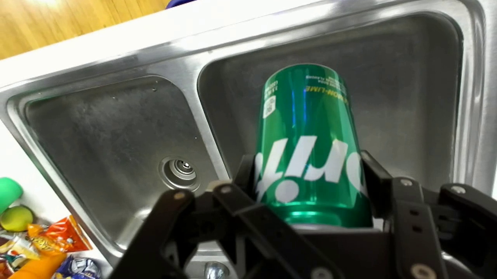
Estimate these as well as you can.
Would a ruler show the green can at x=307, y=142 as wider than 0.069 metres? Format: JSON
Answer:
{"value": false}
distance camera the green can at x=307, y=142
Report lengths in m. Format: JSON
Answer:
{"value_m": 0.121}
